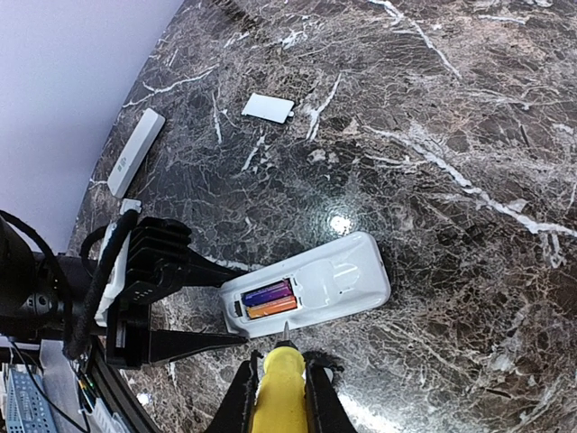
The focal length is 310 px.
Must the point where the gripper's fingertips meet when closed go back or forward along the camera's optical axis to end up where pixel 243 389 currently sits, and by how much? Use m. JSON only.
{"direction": "back", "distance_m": 0.021}

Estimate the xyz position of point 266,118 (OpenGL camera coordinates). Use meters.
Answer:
(-0.013, 0.095, -0.287)

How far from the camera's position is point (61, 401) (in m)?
0.439

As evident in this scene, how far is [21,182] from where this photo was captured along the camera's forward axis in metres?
0.453

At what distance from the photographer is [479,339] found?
0.485ft

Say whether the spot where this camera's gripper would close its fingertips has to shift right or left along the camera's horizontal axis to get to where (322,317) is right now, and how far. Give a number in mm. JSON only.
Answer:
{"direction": "right", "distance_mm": 27}

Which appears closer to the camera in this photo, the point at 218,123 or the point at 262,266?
the point at 262,266

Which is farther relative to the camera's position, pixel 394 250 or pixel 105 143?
pixel 105 143

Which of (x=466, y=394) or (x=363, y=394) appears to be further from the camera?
(x=363, y=394)

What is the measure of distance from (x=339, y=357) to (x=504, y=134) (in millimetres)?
189

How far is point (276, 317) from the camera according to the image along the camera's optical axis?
207 millimetres

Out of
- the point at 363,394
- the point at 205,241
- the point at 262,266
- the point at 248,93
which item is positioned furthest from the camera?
the point at 248,93

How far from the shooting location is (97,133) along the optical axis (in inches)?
21.31

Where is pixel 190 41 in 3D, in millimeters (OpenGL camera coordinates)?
(-150, 293, -446)

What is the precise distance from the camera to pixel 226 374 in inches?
9.52

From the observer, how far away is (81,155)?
20.86 inches

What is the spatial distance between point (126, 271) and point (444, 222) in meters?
0.184

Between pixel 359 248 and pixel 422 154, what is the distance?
8.2 cm

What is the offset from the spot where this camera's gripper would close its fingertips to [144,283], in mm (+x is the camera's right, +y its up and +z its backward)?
(-61, 22, -34)

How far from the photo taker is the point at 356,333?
193 millimetres

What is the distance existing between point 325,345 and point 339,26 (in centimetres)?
29.4

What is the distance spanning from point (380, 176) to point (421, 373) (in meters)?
0.137

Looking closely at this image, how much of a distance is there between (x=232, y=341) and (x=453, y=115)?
0.753ft

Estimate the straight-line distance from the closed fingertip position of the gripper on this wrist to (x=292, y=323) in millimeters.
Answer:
110

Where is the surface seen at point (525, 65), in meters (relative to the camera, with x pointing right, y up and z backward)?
(0.183, 0.113, -0.161)

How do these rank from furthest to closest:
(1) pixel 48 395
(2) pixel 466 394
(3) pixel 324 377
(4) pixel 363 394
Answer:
(1) pixel 48 395 → (4) pixel 363 394 → (2) pixel 466 394 → (3) pixel 324 377

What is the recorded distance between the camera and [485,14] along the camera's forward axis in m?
0.184
